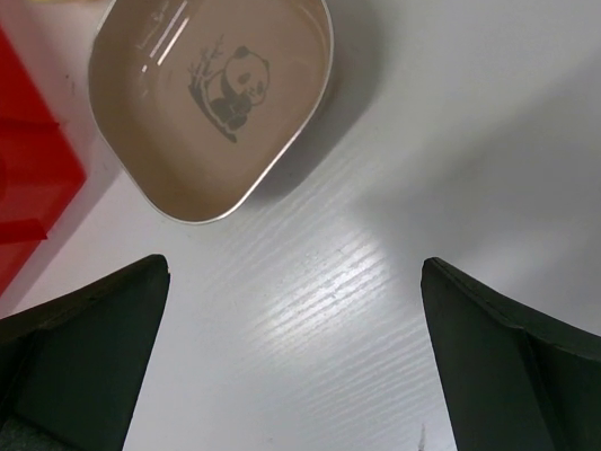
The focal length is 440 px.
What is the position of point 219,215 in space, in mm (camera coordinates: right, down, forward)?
(-41, -5, 223)

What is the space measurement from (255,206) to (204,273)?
57 millimetres

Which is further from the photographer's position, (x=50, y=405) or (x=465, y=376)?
(x=465, y=376)

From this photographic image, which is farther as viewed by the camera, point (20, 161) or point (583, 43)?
point (20, 161)

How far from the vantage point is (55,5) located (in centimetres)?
32.7

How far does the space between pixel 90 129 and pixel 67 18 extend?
0.09m

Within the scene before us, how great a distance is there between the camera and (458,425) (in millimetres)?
114

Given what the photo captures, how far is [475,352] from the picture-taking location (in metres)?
0.10

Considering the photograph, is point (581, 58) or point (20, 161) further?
point (20, 161)

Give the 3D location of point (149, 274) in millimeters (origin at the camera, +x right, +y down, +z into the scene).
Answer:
(-45, 15, 134)

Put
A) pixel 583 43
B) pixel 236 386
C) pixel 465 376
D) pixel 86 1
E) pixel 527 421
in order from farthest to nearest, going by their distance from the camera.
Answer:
pixel 86 1
pixel 236 386
pixel 583 43
pixel 465 376
pixel 527 421

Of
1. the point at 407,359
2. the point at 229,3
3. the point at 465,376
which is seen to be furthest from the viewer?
the point at 229,3

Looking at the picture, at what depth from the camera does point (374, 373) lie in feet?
0.76

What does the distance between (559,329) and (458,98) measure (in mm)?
141

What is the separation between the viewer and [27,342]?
0.08 metres

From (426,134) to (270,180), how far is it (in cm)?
9.0

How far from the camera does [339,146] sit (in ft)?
0.75

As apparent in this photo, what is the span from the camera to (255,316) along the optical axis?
0.26 meters

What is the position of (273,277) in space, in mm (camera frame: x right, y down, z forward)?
(-15, 30, 254)

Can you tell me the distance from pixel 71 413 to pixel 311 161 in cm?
17.0

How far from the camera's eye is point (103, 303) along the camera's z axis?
4.16 inches

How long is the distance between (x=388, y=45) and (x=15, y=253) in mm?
314

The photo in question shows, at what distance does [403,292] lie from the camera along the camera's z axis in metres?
0.22
